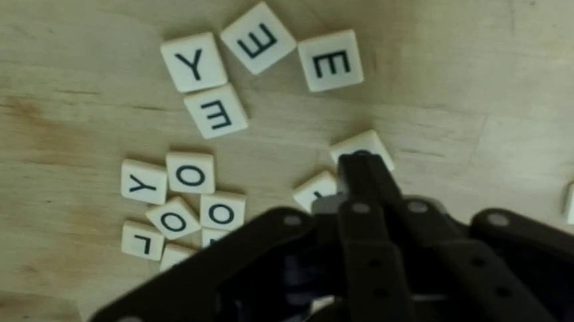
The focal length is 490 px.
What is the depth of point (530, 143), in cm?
17.5
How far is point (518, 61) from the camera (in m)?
0.16
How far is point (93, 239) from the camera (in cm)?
23.0
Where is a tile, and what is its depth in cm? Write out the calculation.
Position in the image: (258, 40)
Edge pixels: (240, 17), (276, 62)
Size in the image = √((276 - 240)² + (62 - 17)²) = 58 px
Real size ≈ 1.9 cm
Depth = focal length · real size / size in the image = 490 · 1.9 / 58 = 16.1 cm
